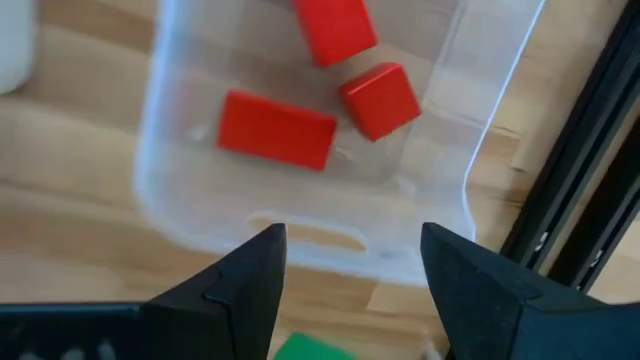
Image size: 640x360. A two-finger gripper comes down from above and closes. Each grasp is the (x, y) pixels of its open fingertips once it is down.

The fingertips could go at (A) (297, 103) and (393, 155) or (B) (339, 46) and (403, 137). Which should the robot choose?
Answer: B

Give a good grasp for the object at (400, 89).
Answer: [[327, 121], [409, 76]]

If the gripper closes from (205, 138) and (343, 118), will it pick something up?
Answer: No

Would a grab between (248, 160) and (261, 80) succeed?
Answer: Yes

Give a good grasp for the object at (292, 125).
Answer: [[267, 167], [287, 82]]

